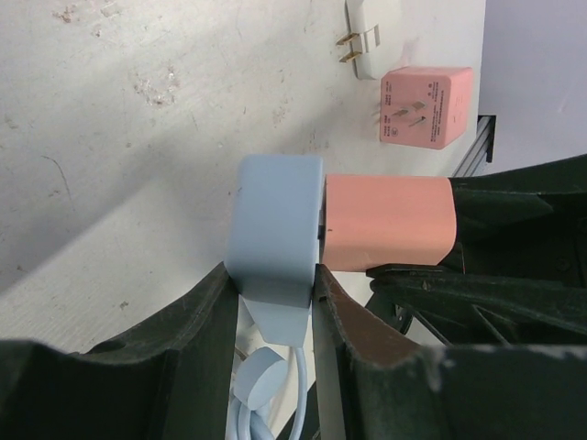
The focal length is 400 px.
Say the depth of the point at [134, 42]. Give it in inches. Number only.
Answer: 6.4
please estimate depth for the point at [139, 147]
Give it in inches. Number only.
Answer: 6.9
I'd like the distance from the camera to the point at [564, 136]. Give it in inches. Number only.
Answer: 25.1
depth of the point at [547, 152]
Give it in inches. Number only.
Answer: 26.5
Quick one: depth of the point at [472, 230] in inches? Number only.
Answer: 7.2
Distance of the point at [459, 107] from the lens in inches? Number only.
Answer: 13.4
